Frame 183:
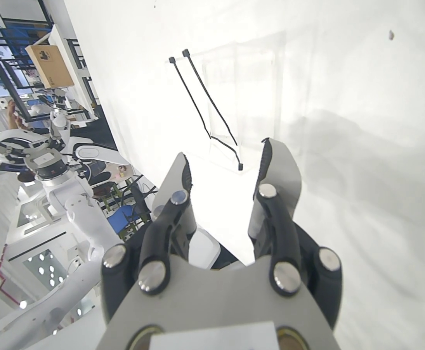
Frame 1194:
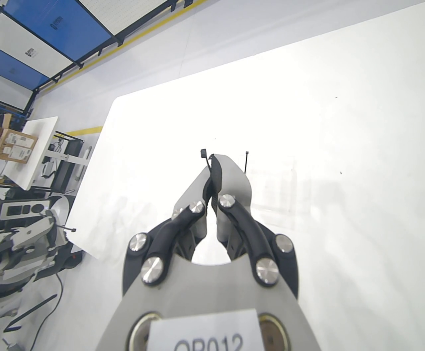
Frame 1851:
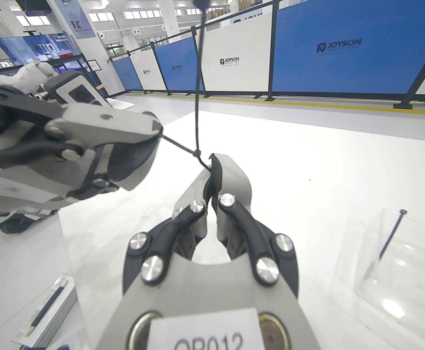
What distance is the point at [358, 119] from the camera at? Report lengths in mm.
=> 1506 mm
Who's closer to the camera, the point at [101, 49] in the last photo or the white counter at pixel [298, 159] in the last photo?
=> The white counter at pixel [298, 159] in the last photo
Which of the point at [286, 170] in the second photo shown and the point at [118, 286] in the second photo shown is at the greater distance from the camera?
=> The point at [118, 286] in the second photo shown
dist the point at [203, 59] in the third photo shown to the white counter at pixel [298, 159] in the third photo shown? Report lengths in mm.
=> 3079 mm
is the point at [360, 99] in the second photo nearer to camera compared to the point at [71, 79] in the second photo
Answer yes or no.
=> Yes
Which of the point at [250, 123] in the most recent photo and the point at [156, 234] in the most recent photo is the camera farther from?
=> The point at [250, 123] in the most recent photo
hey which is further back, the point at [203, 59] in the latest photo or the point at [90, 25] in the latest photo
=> The point at [90, 25] in the latest photo
